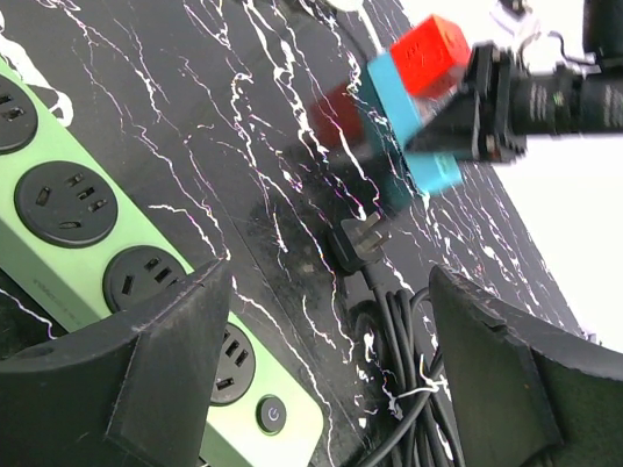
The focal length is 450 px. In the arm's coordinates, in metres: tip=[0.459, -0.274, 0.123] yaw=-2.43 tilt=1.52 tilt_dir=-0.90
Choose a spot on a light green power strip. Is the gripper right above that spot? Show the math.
Light green power strip: pixel (262, 462)
Spot straight below the gripper: (167, 357)
Gap right in the picture ≈ 0.040 m
Gap up in the picture ≈ -0.042 m
Picture right, in the arm's axes = (cos(yaw), sin(yaw)) = (cos(-2.43), sin(-2.43)) = (-0.757, -0.653)
Picture up, in the arm's axes = (-sin(yaw), cos(yaw)) = (0.653, -0.757)
Move = gap right × picture right + gap up × picture up = 0.040 × (-0.757, -0.653) + (-0.042) × (0.653, -0.757) = (-0.058, 0.006) m
Target = tip + move = (0.459, -0.274) + (-0.058, 0.006) = (0.401, -0.268) m
Length of the move = √((-0.058)² + 0.006²) = 0.058 m
Lined up (within 0.02 m)? 0.058 ≥ 0.02, so no
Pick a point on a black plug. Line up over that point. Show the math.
Black plug: pixel (355, 239)
Spot straight below the gripper: (167, 357)
Gap right in the picture ≈ 0.106 m
Gap up in the picture ≈ 0.107 m
Picture right, in the arm's axes = (cos(yaw), sin(yaw)) = (cos(-2.43), sin(-2.43)) = (-0.757, -0.653)
Picture up, in the arm's axes = (-sin(yaw), cos(yaw)) = (0.653, -0.757)
Move = gap right × picture right + gap up × picture up = 0.106 × (-0.757, -0.653) + 0.107 × (0.653, -0.757) = (-0.010, -0.150) m
Target = tip + move = (0.459, -0.274) + (-0.010, -0.150) = (0.449, -0.424) m
Length of the move = √((-0.010)² + (-0.150)²) = 0.150 m
Lined up already (within 0.02 m)? 0.150 ≥ 0.02, so no
